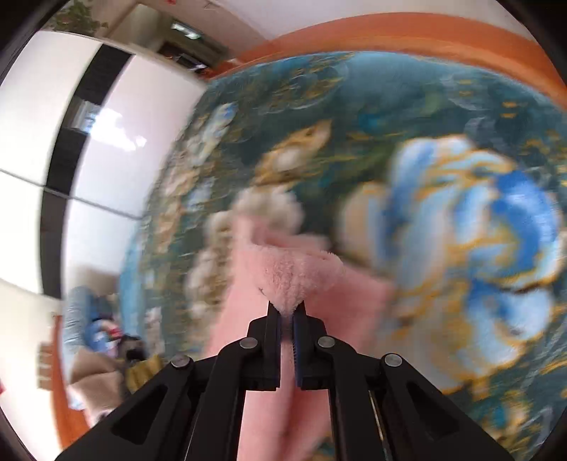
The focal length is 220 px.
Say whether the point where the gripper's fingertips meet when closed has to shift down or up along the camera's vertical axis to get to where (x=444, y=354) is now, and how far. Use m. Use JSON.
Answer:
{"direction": "down", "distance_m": 0.040}

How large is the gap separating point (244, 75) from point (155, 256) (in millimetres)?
625

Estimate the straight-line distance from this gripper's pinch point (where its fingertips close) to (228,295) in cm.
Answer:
17.4

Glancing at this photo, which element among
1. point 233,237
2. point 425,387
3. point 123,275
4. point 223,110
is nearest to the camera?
point 425,387

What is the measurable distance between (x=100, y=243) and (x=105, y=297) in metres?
0.436

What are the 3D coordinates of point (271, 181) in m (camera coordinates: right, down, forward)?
(-0.014, -0.080, 0.274)

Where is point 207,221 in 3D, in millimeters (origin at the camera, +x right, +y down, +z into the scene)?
(-136, -37, 378)

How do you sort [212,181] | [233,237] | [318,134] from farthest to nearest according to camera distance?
[212,181], [233,237], [318,134]

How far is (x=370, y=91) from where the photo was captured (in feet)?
0.623

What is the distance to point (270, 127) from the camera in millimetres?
308

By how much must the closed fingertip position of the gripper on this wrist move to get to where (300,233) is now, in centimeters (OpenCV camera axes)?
(1.7, -4.5, 9.0)

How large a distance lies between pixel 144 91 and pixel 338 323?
1.538m

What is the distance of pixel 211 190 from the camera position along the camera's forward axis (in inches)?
15.91

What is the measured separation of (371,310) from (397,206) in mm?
83

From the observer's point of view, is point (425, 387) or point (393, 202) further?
point (393, 202)

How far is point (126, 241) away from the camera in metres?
1.377

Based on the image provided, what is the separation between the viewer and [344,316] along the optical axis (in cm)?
13.7

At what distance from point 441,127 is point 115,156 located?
1.589m

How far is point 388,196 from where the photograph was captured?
0.526ft

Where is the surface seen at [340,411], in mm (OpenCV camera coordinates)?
(16, 47, 45)

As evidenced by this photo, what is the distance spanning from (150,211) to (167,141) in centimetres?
63.5

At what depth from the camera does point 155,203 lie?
800 millimetres

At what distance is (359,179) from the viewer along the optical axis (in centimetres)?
18.4

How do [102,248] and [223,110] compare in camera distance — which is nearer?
[223,110]

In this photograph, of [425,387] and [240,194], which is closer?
[425,387]

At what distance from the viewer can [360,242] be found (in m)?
0.172

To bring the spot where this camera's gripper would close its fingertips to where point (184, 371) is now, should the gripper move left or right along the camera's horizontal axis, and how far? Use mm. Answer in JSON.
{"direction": "left", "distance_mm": 35}
